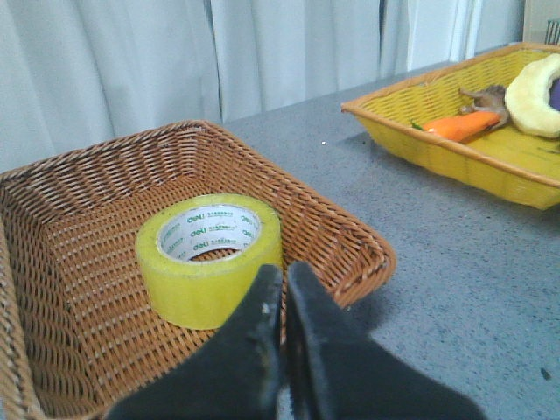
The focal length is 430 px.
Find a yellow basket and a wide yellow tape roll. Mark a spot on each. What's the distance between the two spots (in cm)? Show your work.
Yellow basket: at (496, 172), depth ≈ 41.3 cm
Wide yellow tape roll: at (195, 295), depth ≈ 29.2 cm
Offset across the image ≈ 27.7 cm
Depth offset = 41.3 - 29.2 = 12.1 cm
Distance = √(offset across the image² + depth offset²) = √(27.7² + 12.1²) = 30.2 cm
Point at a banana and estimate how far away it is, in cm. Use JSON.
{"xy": [528, 94], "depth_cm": 57.3}
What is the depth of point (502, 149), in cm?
54.4
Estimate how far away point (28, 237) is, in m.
0.39
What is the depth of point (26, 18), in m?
0.50
